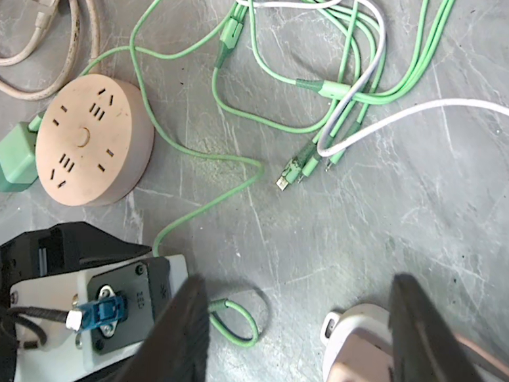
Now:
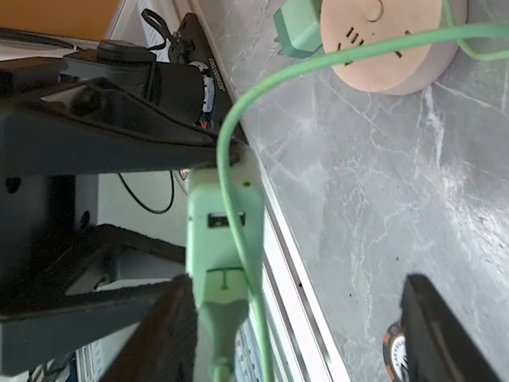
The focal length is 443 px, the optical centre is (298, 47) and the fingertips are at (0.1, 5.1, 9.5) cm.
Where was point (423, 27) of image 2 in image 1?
[120, 145]
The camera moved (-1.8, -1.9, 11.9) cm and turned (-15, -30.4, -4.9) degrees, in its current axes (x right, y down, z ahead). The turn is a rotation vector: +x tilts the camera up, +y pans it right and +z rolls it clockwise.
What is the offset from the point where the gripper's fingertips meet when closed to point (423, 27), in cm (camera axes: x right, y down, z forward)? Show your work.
Match in image 1: (120, 145)
Lens distortion: small
With the camera's turn undone = (120, 145) rotated by (15, 30.4, 4.9) degrees = (364, 18)
Shift in x = 364 − 423 = -59 px
Pixels from centre = 364 − 298 = 66 px
Depth = (focal length × move right − pixels from centre × move ahead) ÷ shift = (443 × (-1.8) − 66 × 11.9) ÷ (-59) = (-797.4 − 785.4) ÷ (-59) = -1582.8 ÷ (-59) = 26.8 cm
Right of the camera = (x − centre x) × depth ÷ focal length = (423 − 298) × 26.8 ÷ 443 = 7.6 cm
Down from the camera = (y − centre y) × depth ÷ focal length = (27 − 47) × 26.8 ÷ 443 = -1.2 cm
From the fingertips = (right, down, depth) − fingertips = (7.6, -1.2, 26.8) − (0.1, 5.1, 9.5) = (7.5, -6.3, 17.3) cm
If I closed now, would that point be between the fingertips? no
